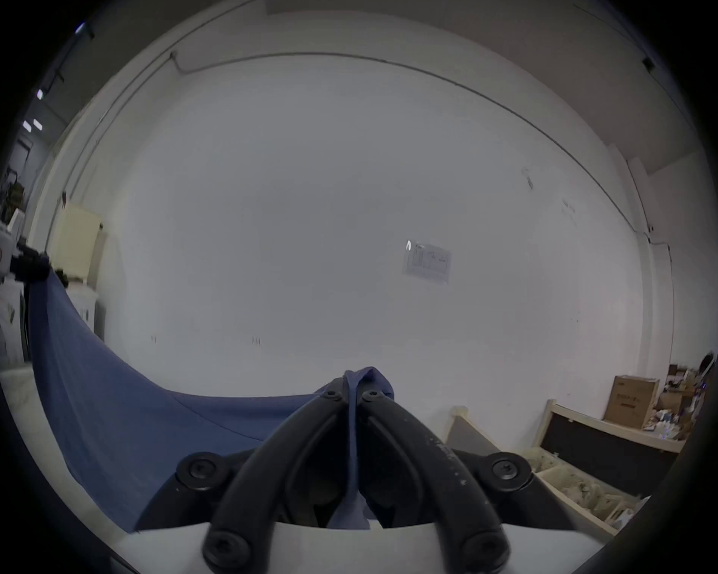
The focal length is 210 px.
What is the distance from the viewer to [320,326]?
0.871 m

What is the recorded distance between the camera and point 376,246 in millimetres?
927

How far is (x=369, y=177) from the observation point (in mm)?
955

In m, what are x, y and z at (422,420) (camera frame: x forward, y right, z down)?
(0.860, 0.298, 0.629)

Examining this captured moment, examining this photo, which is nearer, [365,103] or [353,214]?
[353,214]

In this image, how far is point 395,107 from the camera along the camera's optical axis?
3.360 ft

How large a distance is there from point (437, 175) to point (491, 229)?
1.348ft

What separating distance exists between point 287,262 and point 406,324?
577 mm

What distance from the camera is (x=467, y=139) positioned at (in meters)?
1.052

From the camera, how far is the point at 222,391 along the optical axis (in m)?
0.789

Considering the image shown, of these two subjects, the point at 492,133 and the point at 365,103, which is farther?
the point at 492,133

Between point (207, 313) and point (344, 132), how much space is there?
45.32 inches

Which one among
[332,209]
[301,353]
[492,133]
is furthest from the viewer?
[492,133]

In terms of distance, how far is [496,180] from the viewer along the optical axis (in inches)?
40.82

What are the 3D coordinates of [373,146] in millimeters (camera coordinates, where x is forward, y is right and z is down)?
(976, 79, -742)

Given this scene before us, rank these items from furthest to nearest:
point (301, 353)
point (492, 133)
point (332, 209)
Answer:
point (492, 133) > point (332, 209) > point (301, 353)

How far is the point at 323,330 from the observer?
2.857 ft

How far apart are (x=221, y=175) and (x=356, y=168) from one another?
2.365 ft

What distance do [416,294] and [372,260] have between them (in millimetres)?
244

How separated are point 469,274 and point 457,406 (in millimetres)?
649

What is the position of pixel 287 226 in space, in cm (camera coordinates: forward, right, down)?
(89.6, -31.7, -27.1)

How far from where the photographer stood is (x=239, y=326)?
0.834 metres

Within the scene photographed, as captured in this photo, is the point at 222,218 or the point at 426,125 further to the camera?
the point at 426,125
